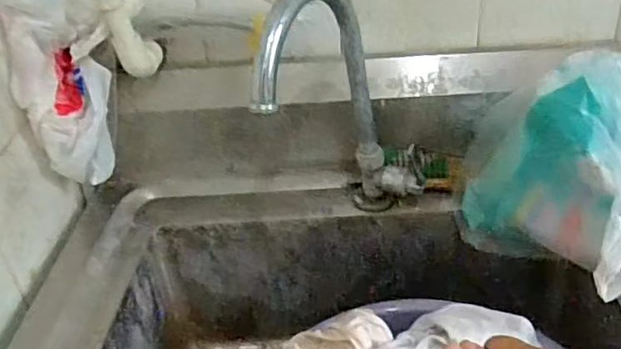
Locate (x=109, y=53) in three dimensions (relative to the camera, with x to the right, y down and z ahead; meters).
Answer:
(-0.205, -0.125, 0.617)

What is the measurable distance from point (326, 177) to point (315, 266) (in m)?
0.102

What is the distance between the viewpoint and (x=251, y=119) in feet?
2.186

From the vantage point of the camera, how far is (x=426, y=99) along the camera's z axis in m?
0.651

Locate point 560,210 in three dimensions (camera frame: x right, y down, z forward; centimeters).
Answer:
(22.5, 3.3, 52.2)

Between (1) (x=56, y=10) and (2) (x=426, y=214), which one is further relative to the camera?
(2) (x=426, y=214)

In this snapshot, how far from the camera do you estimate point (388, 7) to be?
63.3cm

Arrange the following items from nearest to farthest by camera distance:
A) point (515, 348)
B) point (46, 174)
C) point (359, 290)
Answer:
point (515, 348) < point (46, 174) < point (359, 290)

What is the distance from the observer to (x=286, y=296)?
703 mm

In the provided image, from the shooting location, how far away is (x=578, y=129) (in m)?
0.435

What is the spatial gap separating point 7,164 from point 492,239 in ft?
1.538

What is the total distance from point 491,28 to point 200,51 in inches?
12.72

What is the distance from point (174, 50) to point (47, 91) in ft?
0.467

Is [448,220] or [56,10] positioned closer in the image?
[56,10]

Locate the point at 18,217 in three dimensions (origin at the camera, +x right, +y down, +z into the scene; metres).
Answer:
(-0.275, 0.040, 0.581)

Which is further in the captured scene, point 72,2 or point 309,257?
point 309,257

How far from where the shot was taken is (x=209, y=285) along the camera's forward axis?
70.4cm

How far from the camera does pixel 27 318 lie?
1.796ft

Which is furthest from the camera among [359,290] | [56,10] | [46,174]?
[359,290]

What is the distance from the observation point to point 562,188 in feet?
1.642

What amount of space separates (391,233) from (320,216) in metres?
0.080

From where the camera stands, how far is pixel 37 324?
542 mm

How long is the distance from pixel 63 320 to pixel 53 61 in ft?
0.810
